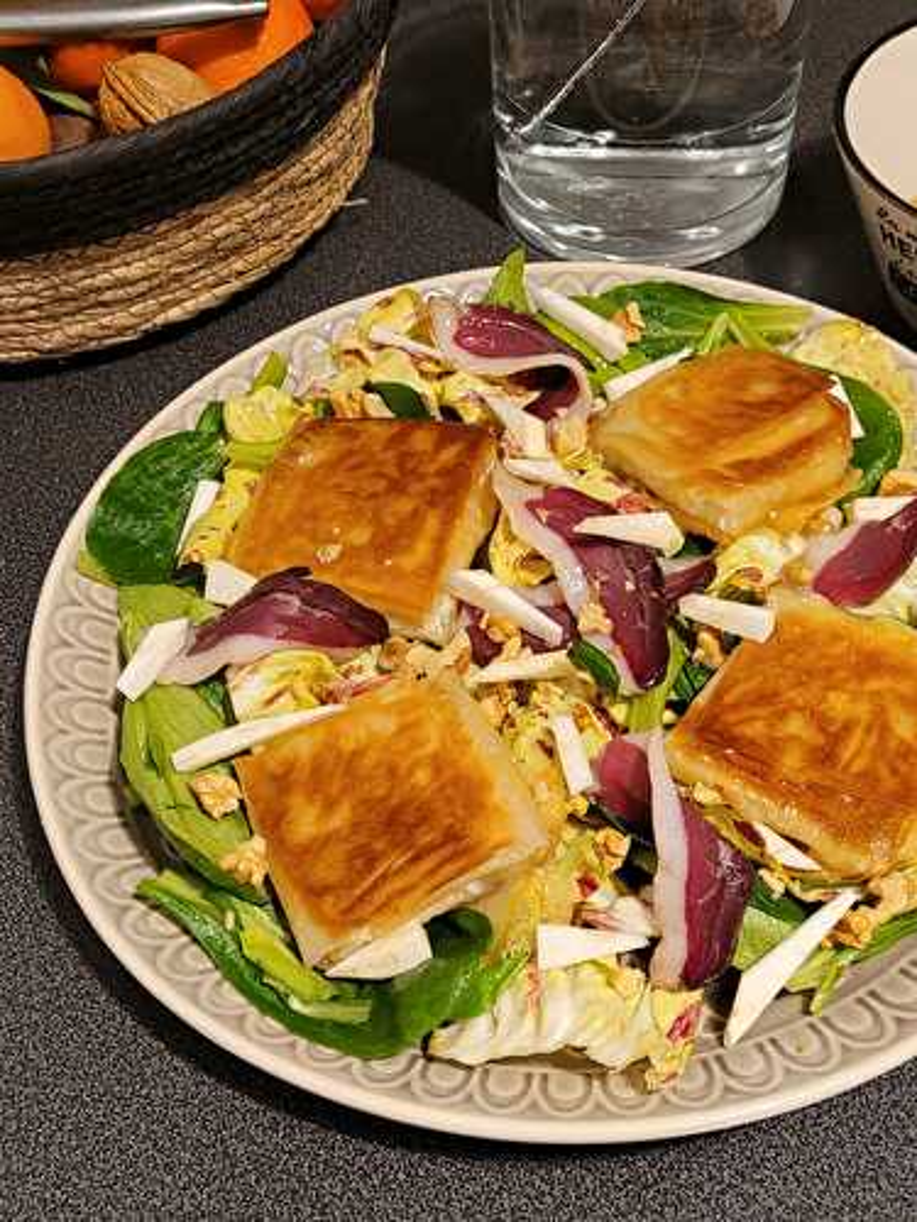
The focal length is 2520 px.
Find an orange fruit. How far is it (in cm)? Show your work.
Position in the image: (84, 62)
Edge pixels: (52, 74), (135, 47)
Apparent span = √((135 − 52)² + (74 − 47)²) = 87 px
True span ≈ 3.1 cm
Distance = focal length × true span ÷ apparent span = 2520 × 3.1 ÷ 87 = 89.8 cm
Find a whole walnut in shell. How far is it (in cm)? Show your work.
Position in the image: (147, 91)
Edge pixels: (99, 101), (204, 81)
Apparent span = √((204 − 99)² + (101 − 81)²) = 107 px
True span ≈ 3.7 cm
Distance = focal length × true span ÷ apparent span = 2520 × 3.7 ÷ 107 = 87.1 cm
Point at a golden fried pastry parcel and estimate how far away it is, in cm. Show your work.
Position in the image: (387, 812)
Edge pixels: (272, 873), (509, 753)
Apparent span = √((509 − 272)² + (873 − 753)²) = 266 px
True span ≈ 7.0 cm
Distance = focal length × true span ÷ apparent span = 2520 × 7.0 ÷ 266 = 66.3 cm
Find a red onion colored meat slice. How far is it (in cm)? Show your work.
Position in the image: (693, 885)
Edge pixels: (661, 731), (705, 983)
Apparent span = √((705 − 661)² + (983 − 731)²) = 256 px
True span ≈ 6.6 cm
Distance = focal length × true span ÷ apparent span = 2520 × 6.6 ÷ 256 = 65.0 cm
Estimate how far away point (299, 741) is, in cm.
68.6
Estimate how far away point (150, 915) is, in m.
0.680
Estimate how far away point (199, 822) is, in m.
0.686
